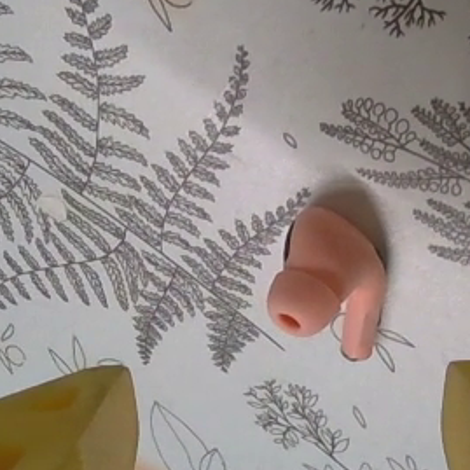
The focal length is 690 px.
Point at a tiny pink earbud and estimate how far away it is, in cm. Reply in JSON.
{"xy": [332, 266], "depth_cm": 11.6}
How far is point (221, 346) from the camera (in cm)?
14.6
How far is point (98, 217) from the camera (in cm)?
14.3
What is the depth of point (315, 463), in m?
0.15
